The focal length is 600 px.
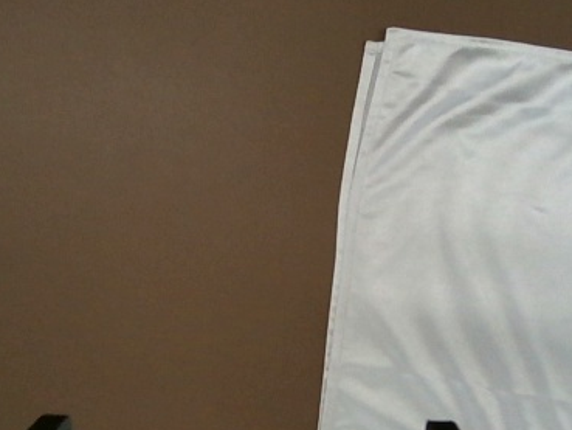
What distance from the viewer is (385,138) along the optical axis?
596 millimetres

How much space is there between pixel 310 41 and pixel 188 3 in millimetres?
127

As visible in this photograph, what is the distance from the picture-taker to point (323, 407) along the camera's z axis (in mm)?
622

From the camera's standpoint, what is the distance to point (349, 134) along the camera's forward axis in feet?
1.965

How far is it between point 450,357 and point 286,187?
242mm

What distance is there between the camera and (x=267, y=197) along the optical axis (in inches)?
23.93

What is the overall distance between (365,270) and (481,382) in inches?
6.59

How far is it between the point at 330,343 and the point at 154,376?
0.617 ft

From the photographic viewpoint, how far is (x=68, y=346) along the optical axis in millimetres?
627

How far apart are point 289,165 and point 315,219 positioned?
0.199 ft

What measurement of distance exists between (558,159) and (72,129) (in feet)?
1.601

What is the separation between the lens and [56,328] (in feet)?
2.054

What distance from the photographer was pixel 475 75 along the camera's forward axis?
1.923 ft

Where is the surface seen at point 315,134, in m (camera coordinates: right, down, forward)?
(0.029, -0.080, 0.601)

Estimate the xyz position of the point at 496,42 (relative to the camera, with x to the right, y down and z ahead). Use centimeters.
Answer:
(20.5, -16.7, 58.4)

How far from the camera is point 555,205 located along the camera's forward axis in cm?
59.6

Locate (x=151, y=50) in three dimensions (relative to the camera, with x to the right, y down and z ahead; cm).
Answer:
(-13.4, -16.4, 60.0)

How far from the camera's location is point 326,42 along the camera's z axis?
592mm
